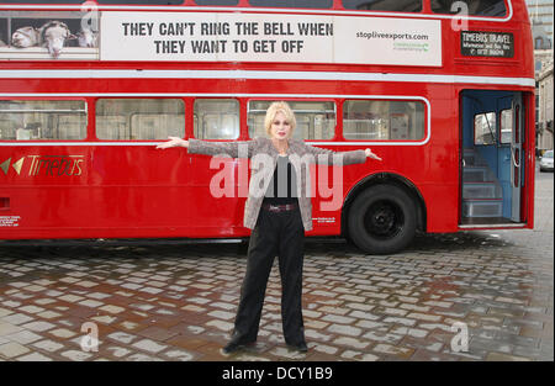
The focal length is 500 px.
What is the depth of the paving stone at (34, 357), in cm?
357.6
